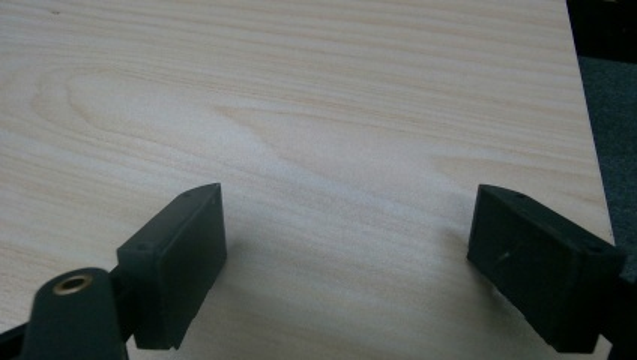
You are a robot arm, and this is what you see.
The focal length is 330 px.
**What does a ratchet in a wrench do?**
Lets it turn the fastener one way only.

**Which has the larger distance to the camera, the spot at (226, 342) or the spot at (311, 164)?**
The spot at (311, 164)

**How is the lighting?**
Rather dim, with soft shadows.

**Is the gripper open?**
Yes, its two jaws are apart.

**Give the depth of the spot at (350, 252) relative to the camera.**
10.4 cm

**How far is the spot at (74, 21) from me, looking through this camera?**
16.2 cm

**What is the distance between the camera and the brass-coloured eyelet at pixel (72, 285)?**
5.8 cm

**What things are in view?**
Two dark gripper jaws, a pale wood-grain surface, and a dark area beyond its edge.

